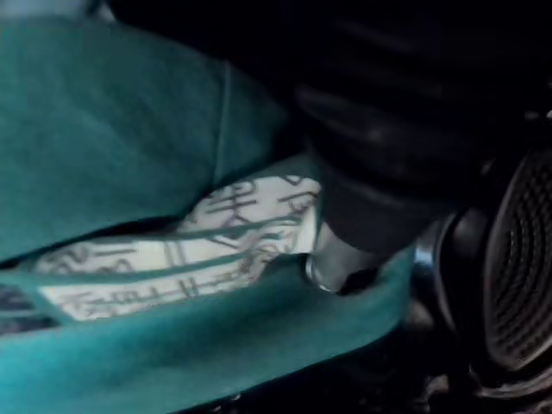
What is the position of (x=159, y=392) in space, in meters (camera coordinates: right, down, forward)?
(-0.039, 0.057, 0.083)

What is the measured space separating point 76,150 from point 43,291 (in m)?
0.04

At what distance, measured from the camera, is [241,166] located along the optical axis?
73mm

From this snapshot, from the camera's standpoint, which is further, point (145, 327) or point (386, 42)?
point (145, 327)

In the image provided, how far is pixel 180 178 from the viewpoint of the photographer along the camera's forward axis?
0.07 meters

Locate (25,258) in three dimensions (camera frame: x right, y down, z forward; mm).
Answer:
(-67, 12, 68)

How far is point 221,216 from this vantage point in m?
0.07

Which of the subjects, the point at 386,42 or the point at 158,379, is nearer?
the point at 386,42

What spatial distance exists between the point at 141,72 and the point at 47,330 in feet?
0.25

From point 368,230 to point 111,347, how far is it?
0.08m

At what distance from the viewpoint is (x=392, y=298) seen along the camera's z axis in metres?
0.10

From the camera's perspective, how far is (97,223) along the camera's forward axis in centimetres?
7.0

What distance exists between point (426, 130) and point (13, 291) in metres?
0.10

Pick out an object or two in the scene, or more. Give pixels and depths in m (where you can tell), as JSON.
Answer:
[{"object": "white patterned label", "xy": [182, 246], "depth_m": 0.070}, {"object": "perforated drum", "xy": [522, 260]}]

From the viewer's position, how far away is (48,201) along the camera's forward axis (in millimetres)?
64

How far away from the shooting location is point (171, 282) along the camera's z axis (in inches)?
2.96

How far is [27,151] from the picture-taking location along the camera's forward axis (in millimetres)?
58
